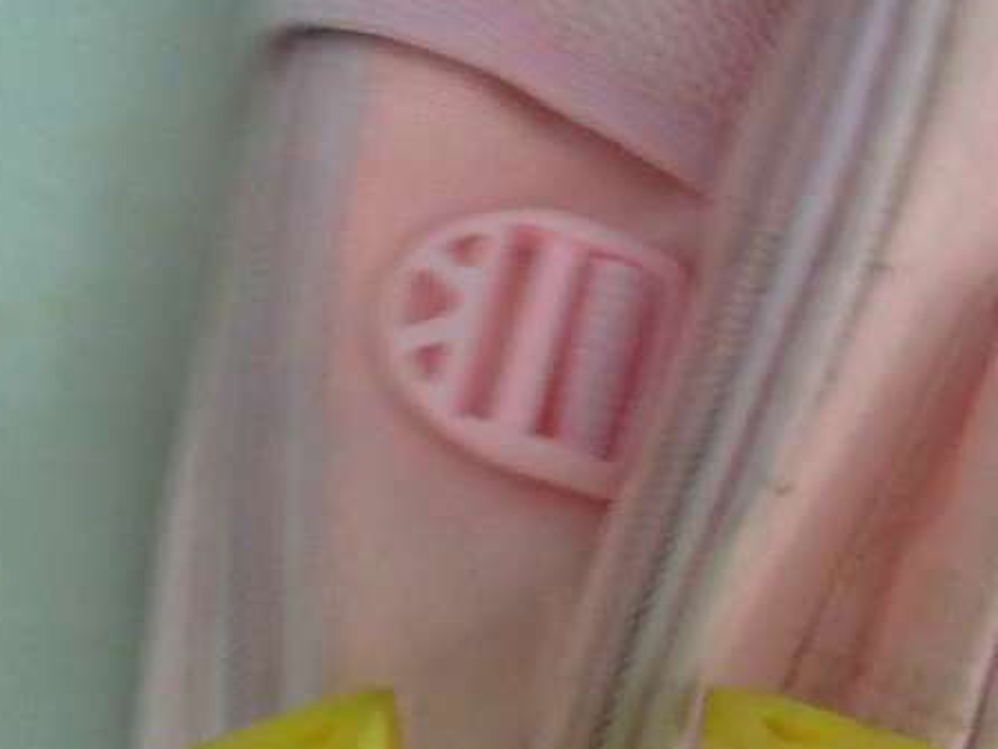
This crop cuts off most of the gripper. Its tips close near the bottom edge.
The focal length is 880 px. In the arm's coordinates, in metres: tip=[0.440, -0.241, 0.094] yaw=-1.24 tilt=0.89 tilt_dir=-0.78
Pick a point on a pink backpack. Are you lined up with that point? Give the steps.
Pink backpack: at (736, 292)
Spot straight below the gripper: (553, 728)
Offset right in the image ~ 0.015 m
Offset up in the image ~ 0.046 m
Image right, in the arm's axes = (cos(yaw), sin(yaw)) = (cos(-1.24), sin(-1.24)) = (0.325, -0.946)
Image up, in the arm's axes = (-sin(yaw), cos(yaw)) = (0.946, 0.325)
Move = offset right * image right + offset up * image up = 0.015 * (0.325, -0.946) + 0.046 * (0.946, 0.325) = (0.048, 0.001) m
Goal = tip + move = (0.440, -0.241) + (0.048, 0.001) = (0.488, -0.240) m
Length of the move = sqrt(0.048**2 + 0.001**2) = 0.048 m
Lined up (within 0.02 m)? 0.048 >= 0.02, so no
